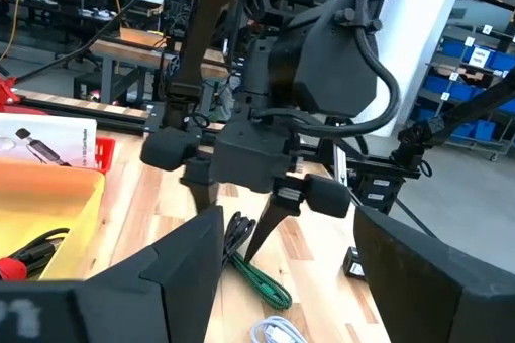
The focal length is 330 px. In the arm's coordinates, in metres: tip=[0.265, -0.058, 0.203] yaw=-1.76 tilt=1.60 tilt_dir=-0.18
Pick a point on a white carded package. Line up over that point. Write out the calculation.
White carded package: at (52, 140)
Going straight down, the gripper lands: below the image
Gap right in the image ≈ -0.265 m
Gap up in the image ≈ 0.309 m
Image right, in the arm's axes = (cos(yaw), sin(yaw)) = (cos(-1.76), sin(-1.76)) = (-0.188, -0.982)
Image up, in the arm's axes = (-sin(yaw), cos(yaw)) = (0.982, -0.188)
Move = gap right * image right + gap up * image up = -0.265 * (-0.188, -0.982) + 0.309 * (0.982, -0.188) = (0.353, 0.202) m
New position = tip + move = (0.265, -0.058) + (0.353, 0.202) = (0.618, 0.144) m
Distance to move = sqrt(0.353^2 + 0.202^2) = 0.407 m
Lined up already (within 0.02 m)? 0.407 >= 0.02, so no
